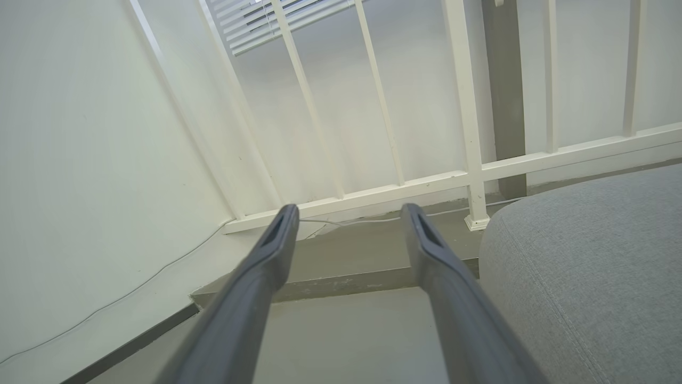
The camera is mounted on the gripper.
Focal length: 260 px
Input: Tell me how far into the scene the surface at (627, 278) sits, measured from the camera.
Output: It's about 23.1cm away.
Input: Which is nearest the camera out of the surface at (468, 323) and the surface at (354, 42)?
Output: The surface at (468, 323) sits closer.
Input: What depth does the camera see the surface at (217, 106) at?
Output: It's 87.1cm away.
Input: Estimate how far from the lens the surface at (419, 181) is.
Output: It's about 76.1cm away.
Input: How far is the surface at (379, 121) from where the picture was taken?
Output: It's 94.5cm away.
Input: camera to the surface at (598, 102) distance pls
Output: I'd say 71.3cm.
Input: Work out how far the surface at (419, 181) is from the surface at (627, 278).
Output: Estimated: 54.3cm.
